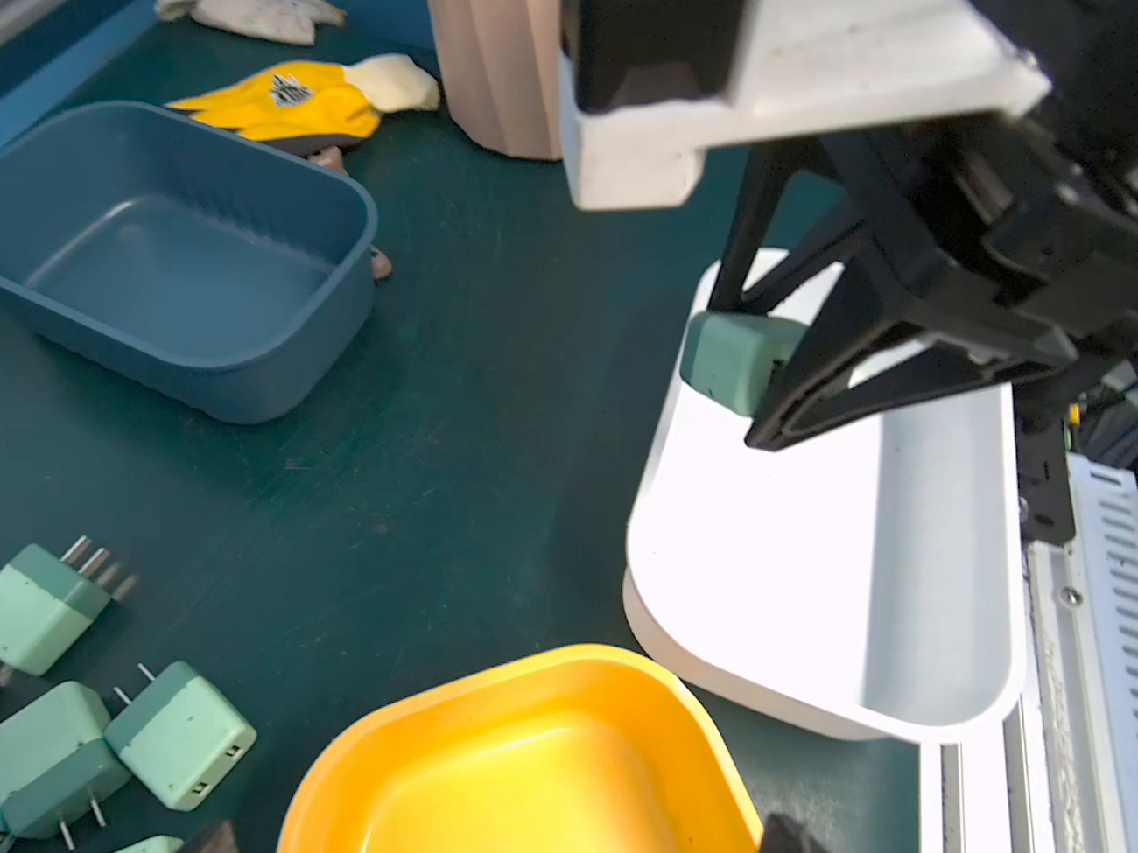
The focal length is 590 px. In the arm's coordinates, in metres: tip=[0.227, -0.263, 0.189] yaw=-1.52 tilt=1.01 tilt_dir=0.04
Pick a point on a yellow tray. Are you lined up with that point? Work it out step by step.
Yellow tray: at (523, 825)
Going straight down, the gripper lands at: (492, 842)
Gap right in the picture: about 0.012 m
Gap up in the picture: about 0.005 m
Picture right, in the arm's axes = (cos(yaw), sin(yaw)) = (cos(-1.52), sin(-1.52)) = (0.051, -0.999)
Picture up, in the arm's axes = (-sin(yaw), cos(yaw)) = (0.999, 0.051)
Move = gap right * picture right + gap up * picture up = 0.012 * (0.051, -0.999) + 0.005 * (0.999, 0.051) = (0.006, -0.012) m
New position = tip + move = (0.227, -0.263) + (0.006, -0.012) = (0.233, -0.275) m
Length of the move = sqrt(0.006^2 + (-0.012)^2) = 0.013 m
Lined up (within 0.02 m)? 0.013 < 0.02, so yes
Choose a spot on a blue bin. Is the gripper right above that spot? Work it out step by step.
Blue bin: at (172, 248)
Going straight down, the gripper lands at: (492, 842)
Gap right in the picture: about -0.221 m
Gap up in the picture: about 0.331 m
Picture right, in the arm's axes = (cos(yaw), sin(yaw)) = (cos(-1.52), sin(-1.52)) = (0.051, -0.999)
Picture up, in the arm's axes = (-sin(yaw), cos(yaw)) = (0.999, 0.051)
Move = gap right * picture right + gap up * picture up = -0.221 * (0.051, -0.999) + 0.331 * (0.999, 0.051) = (0.319, 0.238) m
New position = tip + move = (0.227, -0.263) + (0.319, 0.238) = (0.546, -0.025) m
Length of the move = sqrt(0.319^2 + 0.238^2) = 0.398 m
Lined up (within 0.02 m)? 0.398 >= 0.02, so no
